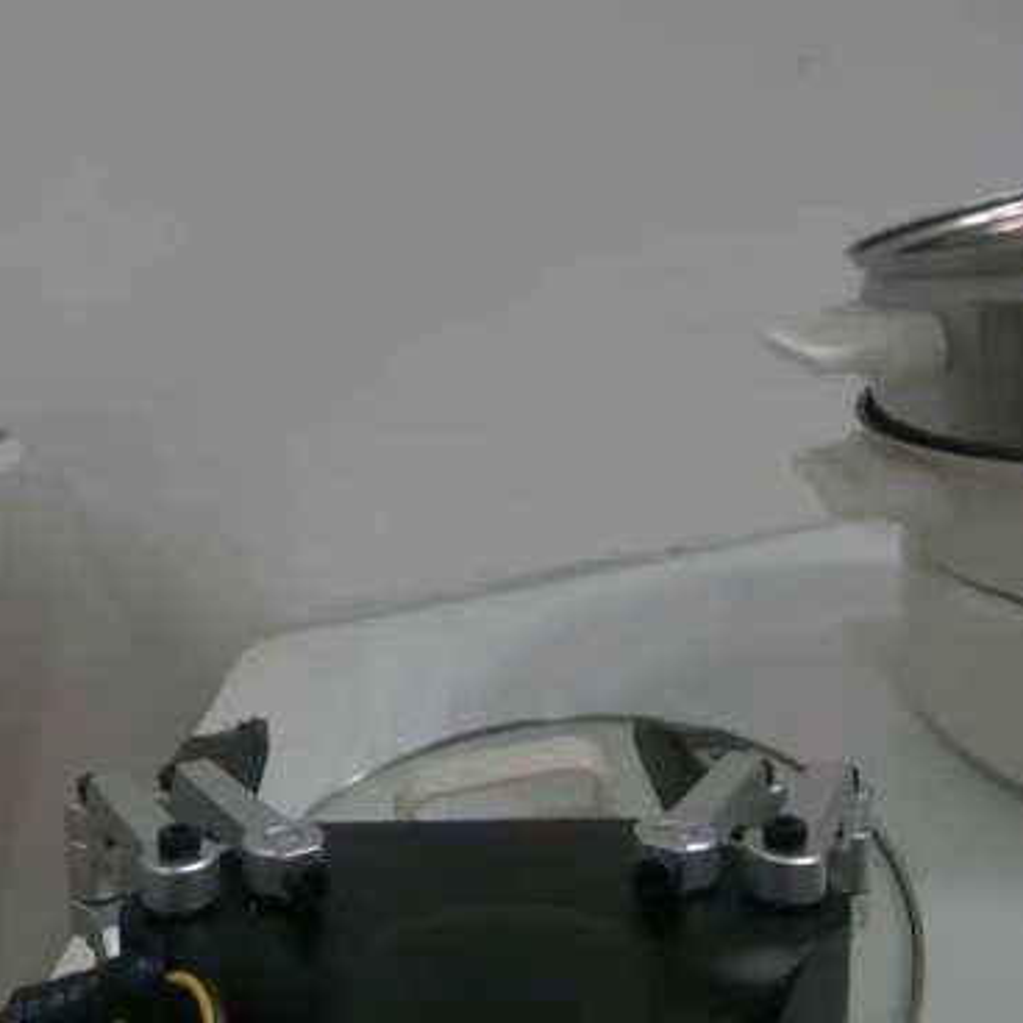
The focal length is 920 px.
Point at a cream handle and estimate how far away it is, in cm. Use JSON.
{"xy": [877, 343], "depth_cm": 34.0}
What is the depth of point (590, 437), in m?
0.69
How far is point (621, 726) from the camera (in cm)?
48.7
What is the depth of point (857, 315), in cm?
36.3
